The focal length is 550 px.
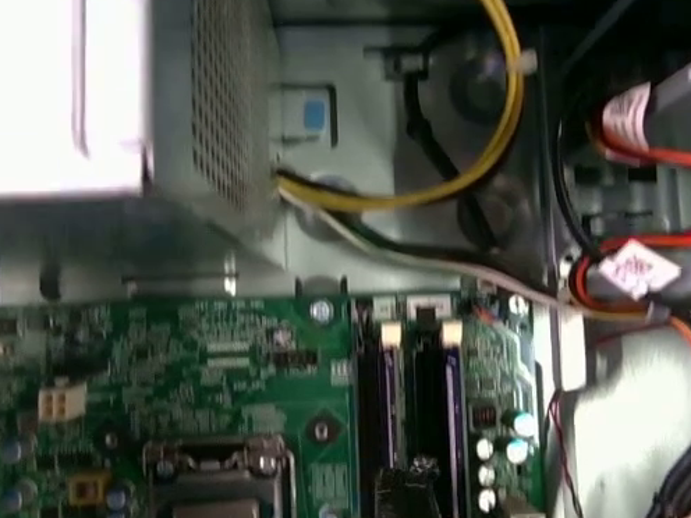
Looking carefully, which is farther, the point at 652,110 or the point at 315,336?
the point at 315,336

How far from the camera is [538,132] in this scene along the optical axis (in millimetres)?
218

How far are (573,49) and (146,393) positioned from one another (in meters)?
0.211

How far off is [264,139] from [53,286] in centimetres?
10.3

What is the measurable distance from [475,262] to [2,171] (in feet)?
0.533

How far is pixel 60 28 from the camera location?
6.5cm

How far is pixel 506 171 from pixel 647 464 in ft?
0.430

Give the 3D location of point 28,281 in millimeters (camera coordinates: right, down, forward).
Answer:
(-116, 9, 206)

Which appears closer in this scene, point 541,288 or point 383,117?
point 541,288

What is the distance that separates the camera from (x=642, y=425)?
0.706ft

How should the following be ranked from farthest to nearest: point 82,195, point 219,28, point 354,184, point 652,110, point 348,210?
point 354,184 → point 348,210 → point 652,110 → point 219,28 → point 82,195

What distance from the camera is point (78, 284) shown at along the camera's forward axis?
0.207 metres

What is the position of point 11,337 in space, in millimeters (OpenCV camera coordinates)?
(-120, 28, 202)

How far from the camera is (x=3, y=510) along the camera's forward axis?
19.6 centimetres

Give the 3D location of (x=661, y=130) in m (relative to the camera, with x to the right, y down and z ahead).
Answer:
(0.098, -0.040, 0.166)

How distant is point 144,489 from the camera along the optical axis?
19.5 centimetres

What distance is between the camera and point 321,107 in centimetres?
22.1

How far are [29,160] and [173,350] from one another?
0.148m

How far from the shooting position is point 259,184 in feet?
0.501

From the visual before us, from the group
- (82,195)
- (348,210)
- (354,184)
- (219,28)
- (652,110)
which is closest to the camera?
(82,195)

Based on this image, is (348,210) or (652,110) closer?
(652,110)

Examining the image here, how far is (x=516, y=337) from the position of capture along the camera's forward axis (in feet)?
0.666

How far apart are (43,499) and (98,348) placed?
0.056 metres
